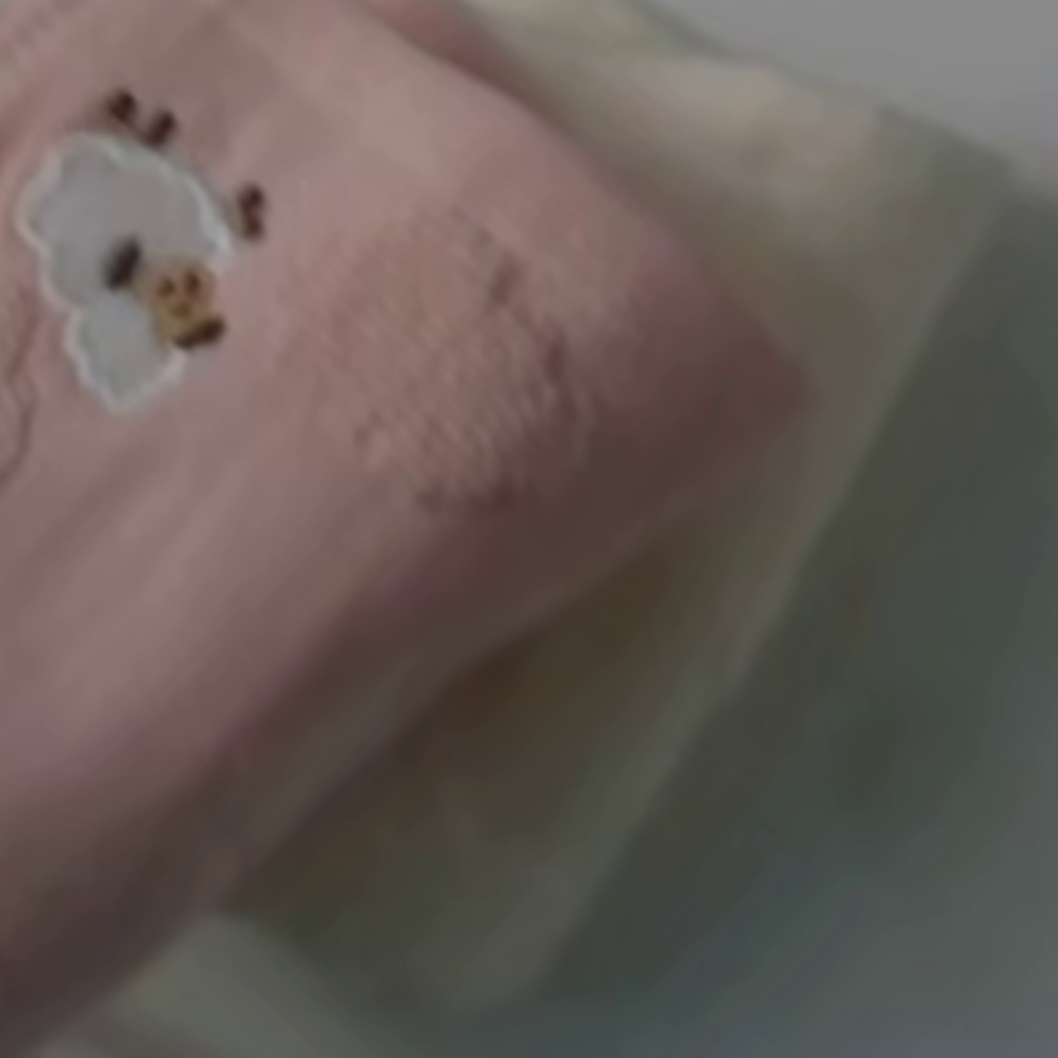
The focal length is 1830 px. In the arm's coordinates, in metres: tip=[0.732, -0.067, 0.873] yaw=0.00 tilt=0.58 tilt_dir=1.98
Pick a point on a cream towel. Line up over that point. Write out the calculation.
Cream towel: pixel (754, 507)
Spot straight below the gripper: (750, 692)
Gap right in the image ≈ 0.003 m
Gap up in the image ≈ 0.027 m
Image right, in the arm's axes = (cos(yaw), sin(yaw)) = (cos(0.00), sin(0.00)) = (1.000, 0.000)
Image up, in the arm's axes = (-sin(yaw), cos(yaw)) = (0.000, 1.000)
Move = gap right * image right + gap up * image up = 0.003 * (1.000, 0.000) + 0.027 * (0.000, 1.000) = (0.003, 0.027) m
New position = tip + move = (0.732, -0.067) + (0.003, 0.027) = (0.735, -0.040) m
Distance to move = sqrt(0.003^2 + 0.027^2) = 0.027 m
Lined up before moving (within 0.02 m)? 0.027 >= 0.02, so no
